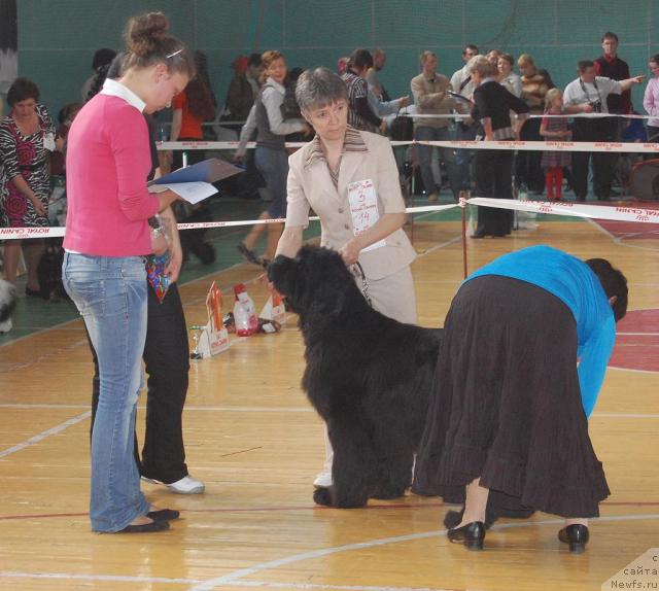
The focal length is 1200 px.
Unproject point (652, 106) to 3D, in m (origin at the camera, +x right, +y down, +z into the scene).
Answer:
(4.27, -2.50, 15.84)

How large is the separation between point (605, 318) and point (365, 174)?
1186 mm

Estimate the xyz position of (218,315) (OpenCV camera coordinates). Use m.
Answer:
(-0.69, 0.13, 7.50)

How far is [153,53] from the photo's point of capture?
150 inches

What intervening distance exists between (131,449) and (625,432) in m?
2.38

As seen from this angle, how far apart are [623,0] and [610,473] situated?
593 inches

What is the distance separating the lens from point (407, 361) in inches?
167

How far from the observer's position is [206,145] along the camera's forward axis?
11.9m

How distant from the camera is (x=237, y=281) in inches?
401

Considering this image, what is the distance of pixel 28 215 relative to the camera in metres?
9.05

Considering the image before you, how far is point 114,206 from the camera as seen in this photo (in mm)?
3789

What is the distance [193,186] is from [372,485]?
1.27m

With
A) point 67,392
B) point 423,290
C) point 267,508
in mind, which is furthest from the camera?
point 423,290

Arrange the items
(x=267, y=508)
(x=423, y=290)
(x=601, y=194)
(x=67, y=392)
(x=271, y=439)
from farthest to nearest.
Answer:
(x=601, y=194) → (x=423, y=290) → (x=67, y=392) → (x=271, y=439) → (x=267, y=508)

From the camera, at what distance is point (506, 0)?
18.8 metres

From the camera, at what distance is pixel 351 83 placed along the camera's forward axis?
459 inches

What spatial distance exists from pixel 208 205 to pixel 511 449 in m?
9.10

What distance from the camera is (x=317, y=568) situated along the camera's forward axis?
379cm

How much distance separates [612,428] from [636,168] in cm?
996

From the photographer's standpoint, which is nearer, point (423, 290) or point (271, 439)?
point (271, 439)

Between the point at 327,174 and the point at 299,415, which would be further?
the point at 299,415

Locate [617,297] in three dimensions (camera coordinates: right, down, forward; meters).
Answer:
(0.93, 0.01, 3.88)

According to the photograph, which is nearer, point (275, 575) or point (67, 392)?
point (275, 575)
